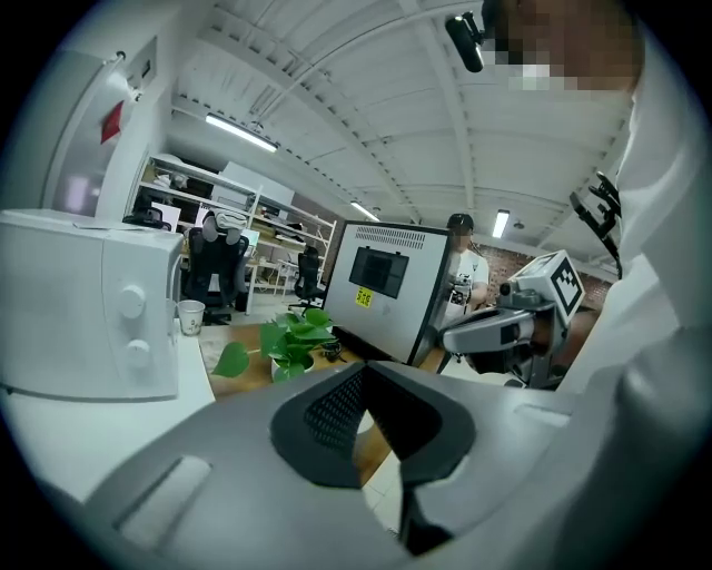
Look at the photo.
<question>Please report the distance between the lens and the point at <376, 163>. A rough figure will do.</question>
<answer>In camera coordinates, the point at <376, 163> has a depth of 257 cm.</answer>
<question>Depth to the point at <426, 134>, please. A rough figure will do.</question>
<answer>The z-distance from the camera to the point at <426, 134> is 165 cm.</answer>
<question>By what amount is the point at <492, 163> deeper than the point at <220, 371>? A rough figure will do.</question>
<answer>How much farther the point at <492, 163> is than the point at <220, 371> from the camera: 144 cm.</answer>
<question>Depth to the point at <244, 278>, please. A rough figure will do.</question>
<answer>The range from the camera to the point at <244, 278> is 154 cm.</answer>
